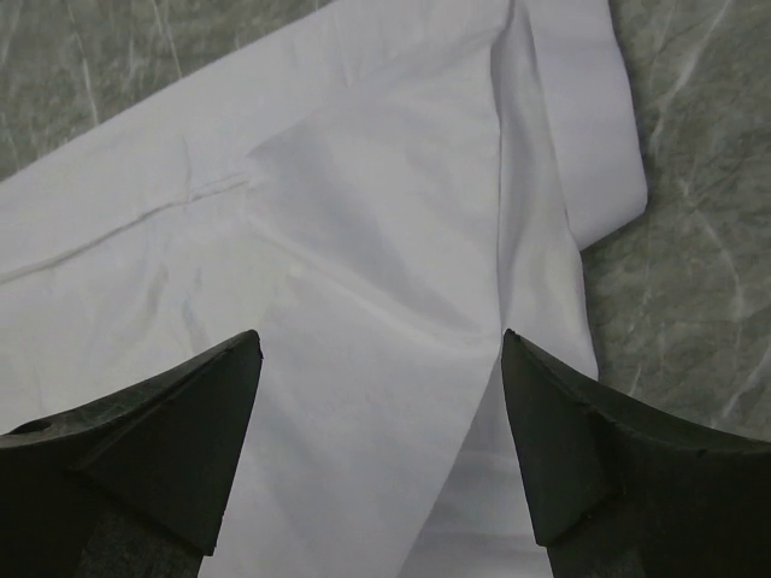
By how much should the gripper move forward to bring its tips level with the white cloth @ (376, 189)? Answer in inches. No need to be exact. Roughly 7in ahead of the tips.
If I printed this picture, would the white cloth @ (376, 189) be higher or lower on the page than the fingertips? The white cloth @ (376, 189) is higher in the picture.
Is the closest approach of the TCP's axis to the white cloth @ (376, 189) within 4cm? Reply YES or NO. NO
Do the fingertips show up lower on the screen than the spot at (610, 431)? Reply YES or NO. NO.
